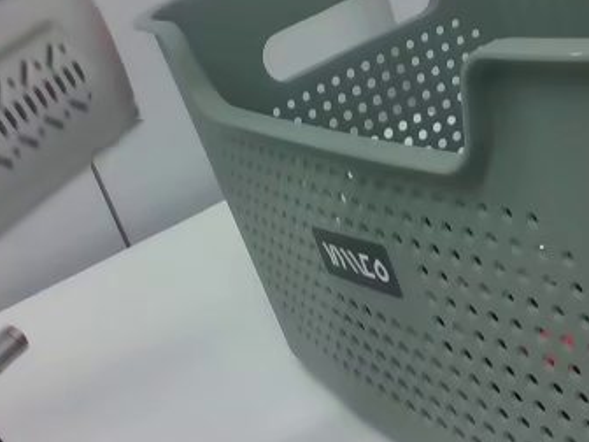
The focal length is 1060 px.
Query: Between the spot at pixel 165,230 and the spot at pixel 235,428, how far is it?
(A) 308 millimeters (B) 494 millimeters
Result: A
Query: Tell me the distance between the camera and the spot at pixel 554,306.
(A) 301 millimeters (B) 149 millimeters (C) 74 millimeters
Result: A
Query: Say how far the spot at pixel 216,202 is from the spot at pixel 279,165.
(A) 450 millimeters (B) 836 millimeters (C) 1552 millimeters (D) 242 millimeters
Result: A
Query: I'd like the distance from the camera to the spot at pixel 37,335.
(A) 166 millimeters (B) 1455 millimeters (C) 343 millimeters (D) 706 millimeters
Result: D
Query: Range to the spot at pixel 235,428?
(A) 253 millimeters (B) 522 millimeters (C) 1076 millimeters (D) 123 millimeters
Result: B
